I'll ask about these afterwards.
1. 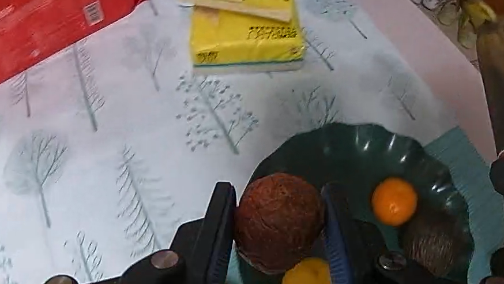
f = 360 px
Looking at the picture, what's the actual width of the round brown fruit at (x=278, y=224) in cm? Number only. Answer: 2.6
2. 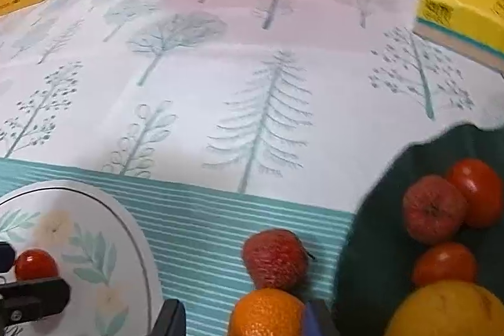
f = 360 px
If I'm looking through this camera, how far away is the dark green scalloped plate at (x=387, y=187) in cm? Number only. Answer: 15.8
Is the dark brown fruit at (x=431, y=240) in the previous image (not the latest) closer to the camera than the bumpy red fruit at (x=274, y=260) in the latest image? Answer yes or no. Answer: No.
